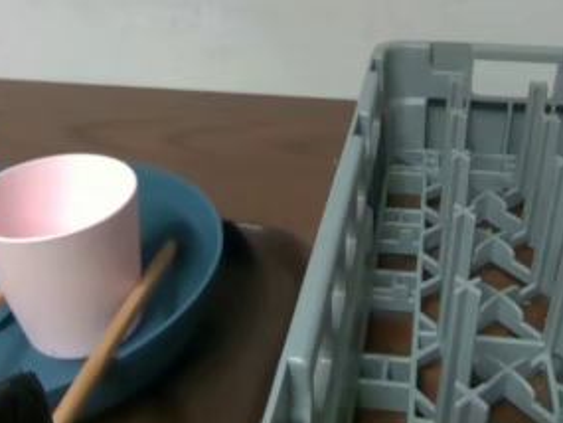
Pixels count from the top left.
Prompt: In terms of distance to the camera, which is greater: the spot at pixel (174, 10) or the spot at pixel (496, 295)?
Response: The spot at pixel (174, 10)

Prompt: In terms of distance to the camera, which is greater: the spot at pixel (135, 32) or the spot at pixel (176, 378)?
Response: The spot at pixel (135, 32)

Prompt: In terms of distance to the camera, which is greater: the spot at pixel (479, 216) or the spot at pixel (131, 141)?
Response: The spot at pixel (131, 141)

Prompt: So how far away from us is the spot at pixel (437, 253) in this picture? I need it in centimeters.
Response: 39.7cm

